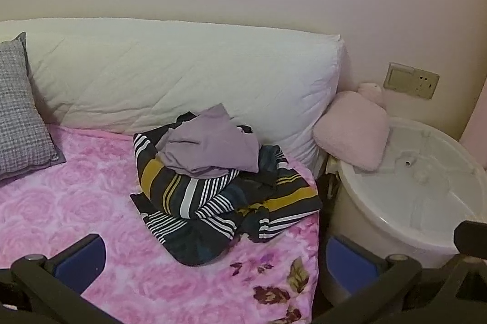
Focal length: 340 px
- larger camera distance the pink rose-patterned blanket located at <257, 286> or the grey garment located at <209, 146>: grey garment
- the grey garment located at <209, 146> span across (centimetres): 22.0
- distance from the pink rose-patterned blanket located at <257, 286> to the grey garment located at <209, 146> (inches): 11.5
